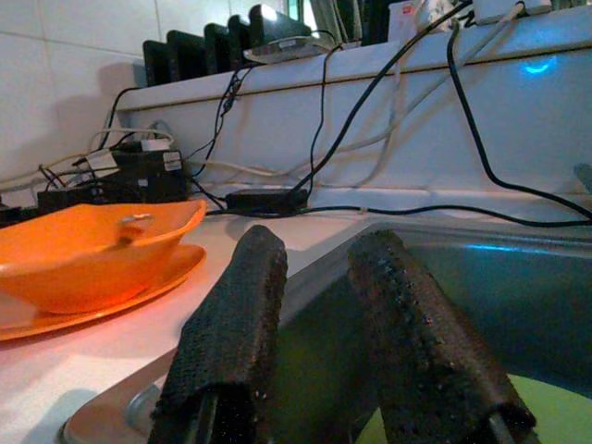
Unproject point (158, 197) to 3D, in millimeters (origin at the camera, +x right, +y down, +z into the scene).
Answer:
(-252, -35, 677)

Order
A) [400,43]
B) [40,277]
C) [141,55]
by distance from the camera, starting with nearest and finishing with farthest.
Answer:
[40,277] → [400,43] → [141,55]

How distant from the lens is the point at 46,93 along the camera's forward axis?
0.72m

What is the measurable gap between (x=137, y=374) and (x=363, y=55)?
45.8 cm

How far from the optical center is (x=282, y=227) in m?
0.52

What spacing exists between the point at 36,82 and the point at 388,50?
66.3cm

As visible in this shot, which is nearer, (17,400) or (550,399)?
(17,400)

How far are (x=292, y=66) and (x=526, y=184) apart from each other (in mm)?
359

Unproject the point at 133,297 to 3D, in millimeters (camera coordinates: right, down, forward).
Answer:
(-129, 64, 292)

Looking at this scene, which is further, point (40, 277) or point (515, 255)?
point (515, 255)

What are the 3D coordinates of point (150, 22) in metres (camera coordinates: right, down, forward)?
(-0.349, -0.463, 0.881)

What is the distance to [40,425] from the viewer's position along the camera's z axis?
183 millimetres

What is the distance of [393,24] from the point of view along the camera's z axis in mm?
530

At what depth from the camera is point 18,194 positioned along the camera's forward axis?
69.6 centimetres

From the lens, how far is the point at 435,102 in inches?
18.34

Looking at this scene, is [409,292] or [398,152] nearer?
[409,292]

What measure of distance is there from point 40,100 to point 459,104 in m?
0.75

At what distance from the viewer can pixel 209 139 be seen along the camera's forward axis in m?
0.71

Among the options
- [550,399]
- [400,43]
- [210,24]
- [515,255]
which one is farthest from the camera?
[210,24]

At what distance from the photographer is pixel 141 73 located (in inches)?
34.31

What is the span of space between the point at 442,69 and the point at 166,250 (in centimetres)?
38.4

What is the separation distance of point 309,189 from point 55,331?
393 mm

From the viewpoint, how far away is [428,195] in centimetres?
50.5
